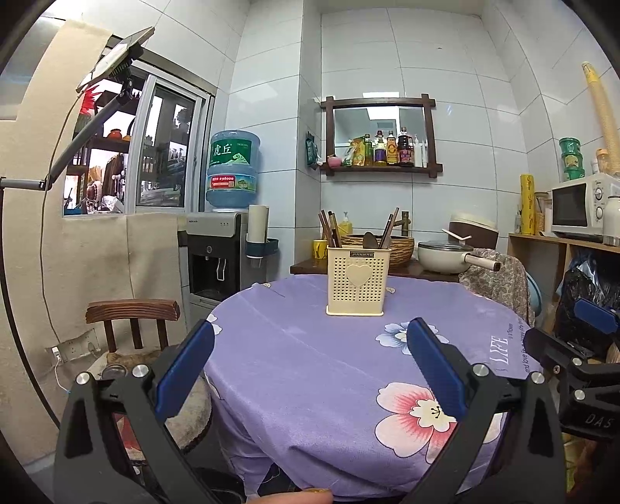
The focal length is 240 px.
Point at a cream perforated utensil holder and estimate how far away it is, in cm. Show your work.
Pixel: (356, 270)
Edge pixels: (328, 280), (385, 282)
Span in pixels = √((385 − 328)² + (282 − 280)²) = 57 px
Actual span ≈ 13.0 cm
Distance = focal length × actual span / span in pixels = 240 × 13.0 / 57 = 54.7 cm
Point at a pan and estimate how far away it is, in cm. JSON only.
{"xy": [436, 256], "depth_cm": 93.6}
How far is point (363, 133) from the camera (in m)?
1.420
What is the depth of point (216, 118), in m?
1.212
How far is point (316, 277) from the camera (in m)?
0.852
